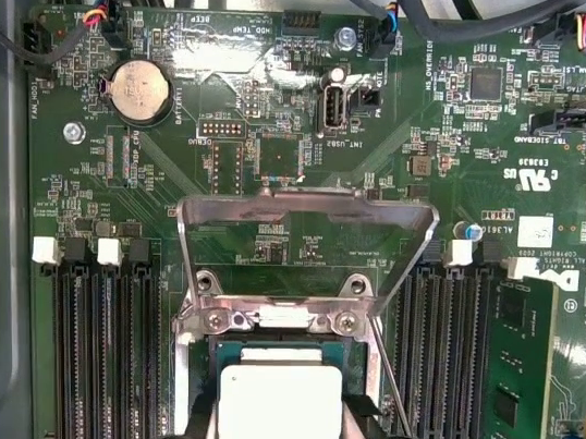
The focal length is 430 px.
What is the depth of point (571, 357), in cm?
16.5
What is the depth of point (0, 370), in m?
0.144
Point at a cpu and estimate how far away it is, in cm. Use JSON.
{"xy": [280, 418], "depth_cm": 15.2}
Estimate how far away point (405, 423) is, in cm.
16.3
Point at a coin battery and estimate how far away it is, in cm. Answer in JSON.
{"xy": [143, 92], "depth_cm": 14.8}
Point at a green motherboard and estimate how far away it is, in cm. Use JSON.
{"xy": [267, 181], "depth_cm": 15.7}
